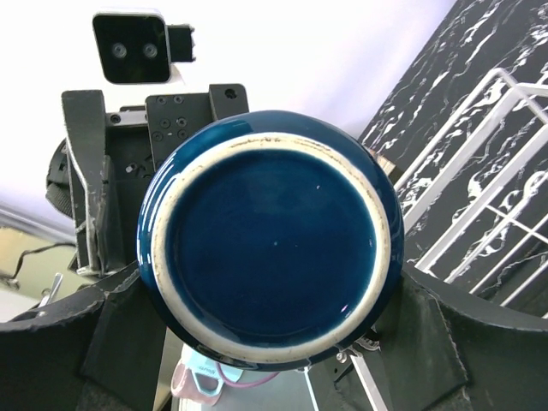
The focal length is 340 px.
the dark blue mug camera range:
9.9 cm
the dark blue mug width across:
7.8 cm
